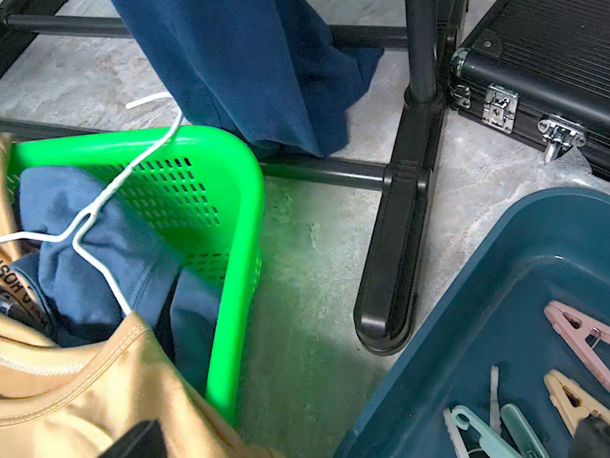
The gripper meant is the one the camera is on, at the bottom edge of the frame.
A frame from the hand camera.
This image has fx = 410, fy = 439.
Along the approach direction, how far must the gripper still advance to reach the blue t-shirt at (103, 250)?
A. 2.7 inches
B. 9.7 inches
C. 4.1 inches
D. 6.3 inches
D.
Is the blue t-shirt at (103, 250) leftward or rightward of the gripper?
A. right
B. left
B.
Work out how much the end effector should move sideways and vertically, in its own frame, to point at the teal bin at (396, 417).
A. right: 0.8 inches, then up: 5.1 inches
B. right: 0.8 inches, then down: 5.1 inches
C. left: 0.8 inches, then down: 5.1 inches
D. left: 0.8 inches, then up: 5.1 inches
B.
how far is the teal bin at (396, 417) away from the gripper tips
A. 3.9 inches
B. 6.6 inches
B.
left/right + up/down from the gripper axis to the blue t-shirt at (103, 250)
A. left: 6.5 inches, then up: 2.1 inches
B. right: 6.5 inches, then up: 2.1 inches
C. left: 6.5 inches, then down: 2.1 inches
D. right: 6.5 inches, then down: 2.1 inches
C.
